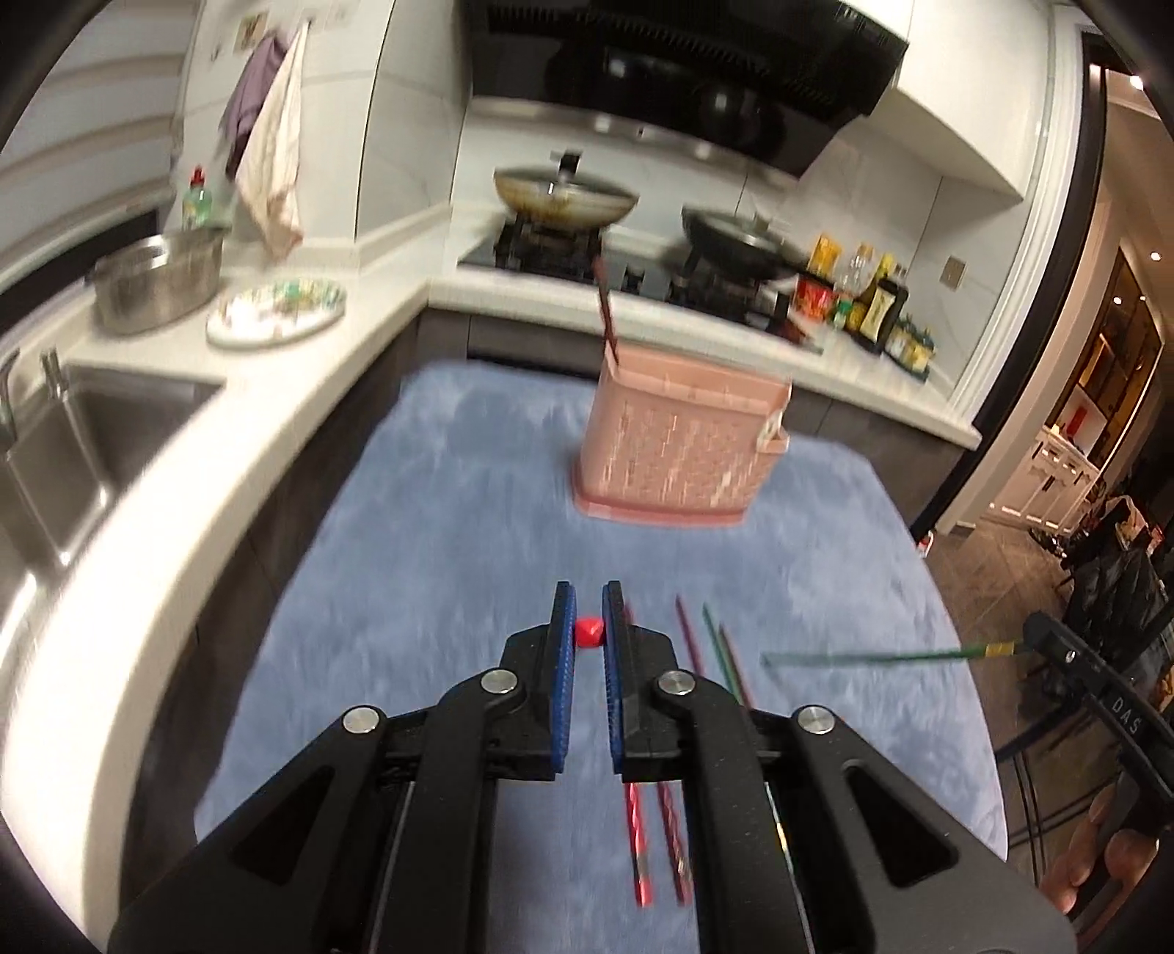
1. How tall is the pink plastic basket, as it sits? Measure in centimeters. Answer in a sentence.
As it sits, the pink plastic basket is 14.5 cm tall.
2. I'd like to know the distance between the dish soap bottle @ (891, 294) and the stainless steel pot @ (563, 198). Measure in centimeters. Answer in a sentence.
The distance of the dish soap bottle @ (891, 294) from the stainless steel pot @ (563, 198) is about 86.2 cm.
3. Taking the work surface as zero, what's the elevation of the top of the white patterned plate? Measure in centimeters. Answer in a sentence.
Measured up from the work surface, the highest point of the white patterned plate is at 7.6 cm.
